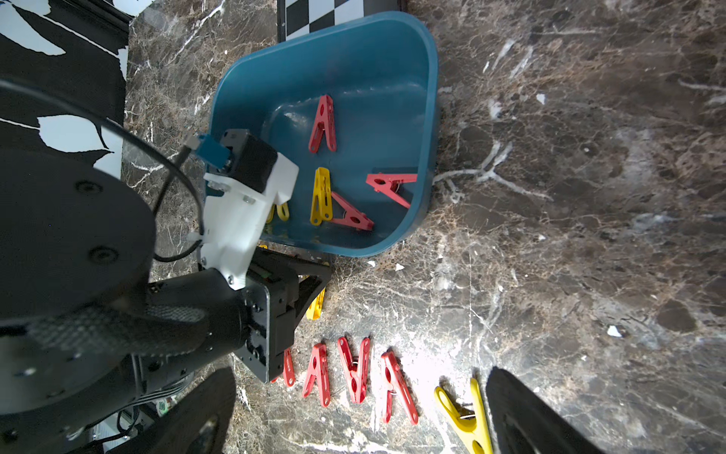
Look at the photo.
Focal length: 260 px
<question>The yellow clothespin at (321, 209) remains still. In the picture, must the black-and-grey checkered board at (303, 16) travel down or up to get to it?
(A) up (B) down</question>
<answer>B</answer>
<question>In the image, does the yellow clothespin at (321, 209) appear up or down from the shallow teal plastic storage box at (369, 62)?
(A) up (B) down</question>
<answer>B</answer>
<question>Should a helper move the black-and-grey checkered board at (303, 16) left or right, as seen here, to put it in line with the gripper?
(A) right (B) left</question>
<answer>A</answer>
<question>Does going left move the gripper toward the yellow clothespin at (321, 209)?
(A) No (B) Yes</question>
<answer>B</answer>
<question>can you tell me if the red clothespin at (323, 125) is down or up from the black-and-grey checkered board at (303, 16) in the picture?
(A) up (B) down</question>
<answer>B</answer>
